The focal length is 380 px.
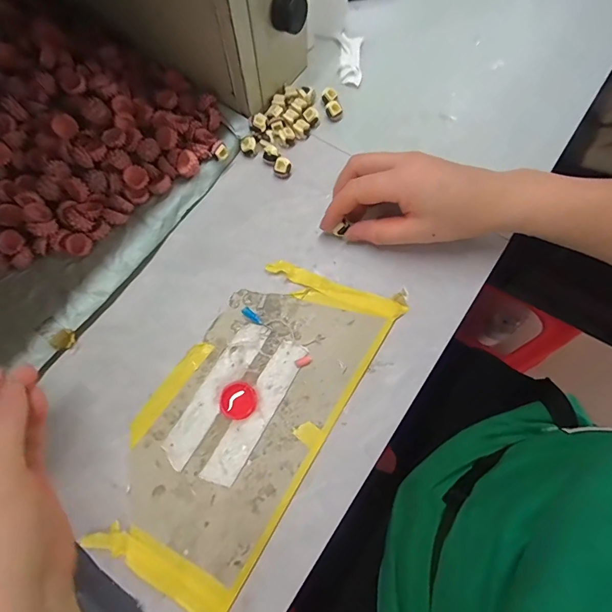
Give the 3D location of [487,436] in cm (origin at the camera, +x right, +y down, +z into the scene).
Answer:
(19.0, 13.7, 39.6)

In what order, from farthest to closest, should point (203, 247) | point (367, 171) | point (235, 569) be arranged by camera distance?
point (203, 247)
point (367, 171)
point (235, 569)

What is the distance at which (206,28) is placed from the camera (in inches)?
12.09

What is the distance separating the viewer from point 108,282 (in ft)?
1.02

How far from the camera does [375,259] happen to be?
0.33 metres

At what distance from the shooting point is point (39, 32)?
32.7 cm

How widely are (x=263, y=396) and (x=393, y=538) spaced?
223 millimetres

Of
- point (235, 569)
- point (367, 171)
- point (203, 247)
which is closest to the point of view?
point (235, 569)

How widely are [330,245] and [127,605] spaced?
29.6cm

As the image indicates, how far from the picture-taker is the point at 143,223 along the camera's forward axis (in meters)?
0.33

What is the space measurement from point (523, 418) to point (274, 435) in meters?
0.29

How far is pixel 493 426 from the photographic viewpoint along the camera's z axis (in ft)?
1.35

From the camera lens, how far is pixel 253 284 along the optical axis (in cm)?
32.1

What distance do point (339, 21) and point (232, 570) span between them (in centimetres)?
51.9

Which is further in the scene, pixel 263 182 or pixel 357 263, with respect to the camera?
pixel 263 182

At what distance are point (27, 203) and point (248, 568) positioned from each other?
322 mm

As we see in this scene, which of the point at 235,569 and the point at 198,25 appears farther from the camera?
the point at 198,25

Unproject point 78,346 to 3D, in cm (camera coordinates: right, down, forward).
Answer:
(-18.4, 3.3, 30.7)

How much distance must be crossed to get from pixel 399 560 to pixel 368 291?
10.35 inches

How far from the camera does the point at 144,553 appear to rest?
0.825ft

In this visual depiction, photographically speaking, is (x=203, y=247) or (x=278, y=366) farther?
(x=203, y=247)

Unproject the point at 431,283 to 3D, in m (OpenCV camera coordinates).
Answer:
(0.106, -0.019, 0.321)

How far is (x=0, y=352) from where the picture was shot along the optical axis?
0.30m
